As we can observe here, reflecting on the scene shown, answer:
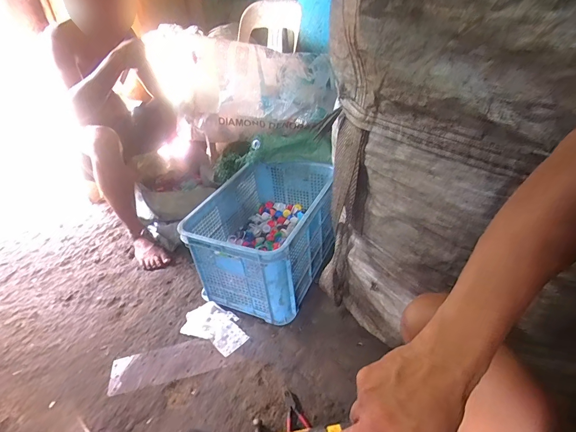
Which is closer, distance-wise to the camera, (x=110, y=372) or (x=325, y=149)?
(x=110, y=372)

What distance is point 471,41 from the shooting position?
1.424 feet

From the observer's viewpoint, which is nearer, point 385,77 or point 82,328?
point 385,77

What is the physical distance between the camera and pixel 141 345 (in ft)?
3.419

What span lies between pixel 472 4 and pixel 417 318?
0.413 m

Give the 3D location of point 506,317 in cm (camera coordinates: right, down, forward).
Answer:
(18.6, 8.7, 29.0)

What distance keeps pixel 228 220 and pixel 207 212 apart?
119 mm

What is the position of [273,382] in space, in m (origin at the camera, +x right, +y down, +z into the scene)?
(-0.038, 0.448, 0.917)

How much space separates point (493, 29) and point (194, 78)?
1052mm

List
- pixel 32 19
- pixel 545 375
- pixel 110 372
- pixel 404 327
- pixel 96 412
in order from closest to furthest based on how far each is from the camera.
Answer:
pixel 404 327 → pixel 545 375 → pixel 96 412 → pixel 110 372 → pixel 32 19

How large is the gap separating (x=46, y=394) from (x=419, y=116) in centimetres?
112.8

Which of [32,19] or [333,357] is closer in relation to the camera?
[333,357]

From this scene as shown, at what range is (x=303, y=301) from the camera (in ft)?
3.617

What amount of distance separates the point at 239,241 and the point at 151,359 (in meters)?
0.469

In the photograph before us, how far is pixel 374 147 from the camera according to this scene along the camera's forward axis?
0.657 metres

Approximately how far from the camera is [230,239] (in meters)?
1.233

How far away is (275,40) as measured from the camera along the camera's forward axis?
1664mm

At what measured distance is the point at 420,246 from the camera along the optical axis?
64.8cm

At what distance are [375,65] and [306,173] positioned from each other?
750 mm

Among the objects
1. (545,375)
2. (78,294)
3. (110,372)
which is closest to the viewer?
(545,375)

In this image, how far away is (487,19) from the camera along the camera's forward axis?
1.312 feet

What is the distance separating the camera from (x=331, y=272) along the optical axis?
2.767 ft

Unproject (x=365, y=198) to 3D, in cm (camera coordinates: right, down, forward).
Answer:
(17.0, -3.9, 75.0)
